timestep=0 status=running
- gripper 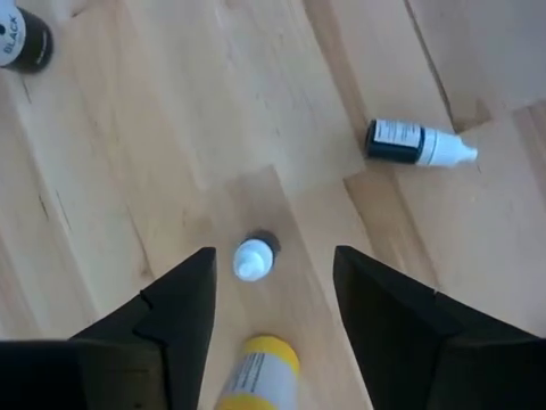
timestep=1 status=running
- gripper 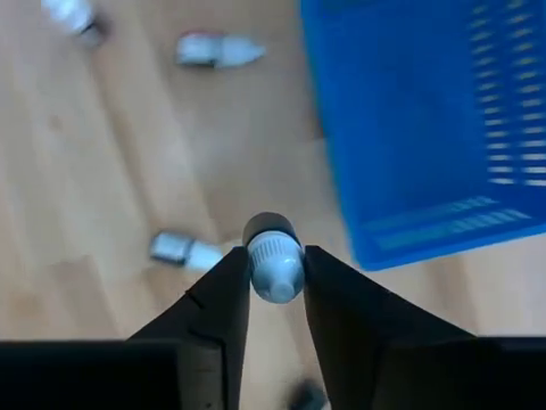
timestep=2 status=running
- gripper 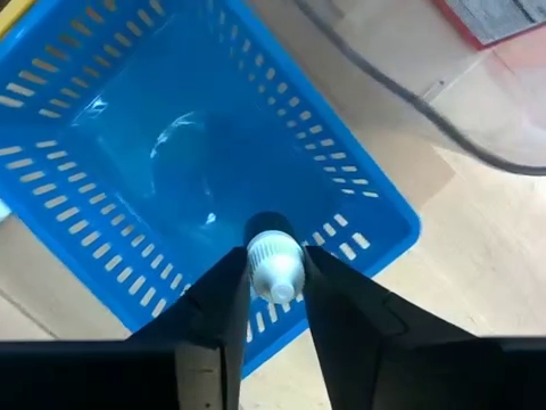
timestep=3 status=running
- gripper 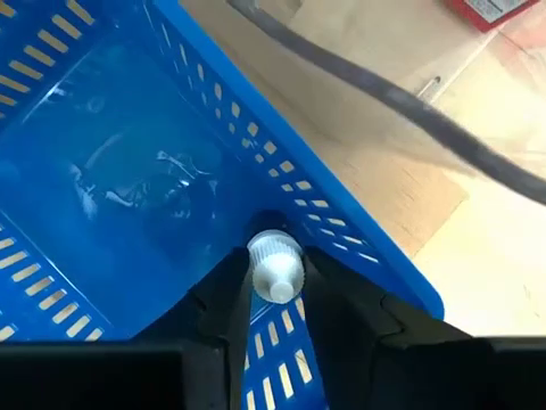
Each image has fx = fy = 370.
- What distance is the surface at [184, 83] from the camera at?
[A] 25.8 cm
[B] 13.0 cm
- B
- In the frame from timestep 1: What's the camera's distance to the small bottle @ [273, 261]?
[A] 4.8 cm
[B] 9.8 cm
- B
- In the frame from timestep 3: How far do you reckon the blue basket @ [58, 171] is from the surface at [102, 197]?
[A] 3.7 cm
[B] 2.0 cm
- B
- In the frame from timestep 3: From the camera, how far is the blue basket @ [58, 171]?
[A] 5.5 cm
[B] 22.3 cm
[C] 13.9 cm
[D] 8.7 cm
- C
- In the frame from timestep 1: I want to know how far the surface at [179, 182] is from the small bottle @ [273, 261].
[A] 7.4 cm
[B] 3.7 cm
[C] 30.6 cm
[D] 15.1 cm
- D
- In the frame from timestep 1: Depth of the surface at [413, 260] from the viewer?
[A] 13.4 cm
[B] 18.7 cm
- B
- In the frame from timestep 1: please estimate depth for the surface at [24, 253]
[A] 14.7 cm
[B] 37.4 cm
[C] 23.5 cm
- C
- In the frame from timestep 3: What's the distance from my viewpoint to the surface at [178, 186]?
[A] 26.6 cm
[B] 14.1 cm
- B
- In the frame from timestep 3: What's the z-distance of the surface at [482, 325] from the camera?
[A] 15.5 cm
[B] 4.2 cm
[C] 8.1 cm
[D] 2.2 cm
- A
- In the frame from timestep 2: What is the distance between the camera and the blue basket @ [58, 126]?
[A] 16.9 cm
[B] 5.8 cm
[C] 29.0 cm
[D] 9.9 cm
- A
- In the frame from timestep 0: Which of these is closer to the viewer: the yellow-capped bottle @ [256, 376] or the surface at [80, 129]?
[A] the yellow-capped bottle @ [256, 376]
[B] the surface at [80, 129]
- A
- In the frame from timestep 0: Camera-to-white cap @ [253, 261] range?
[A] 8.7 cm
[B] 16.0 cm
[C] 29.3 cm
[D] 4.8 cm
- B
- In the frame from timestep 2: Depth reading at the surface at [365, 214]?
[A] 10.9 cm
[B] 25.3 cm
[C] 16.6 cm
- C
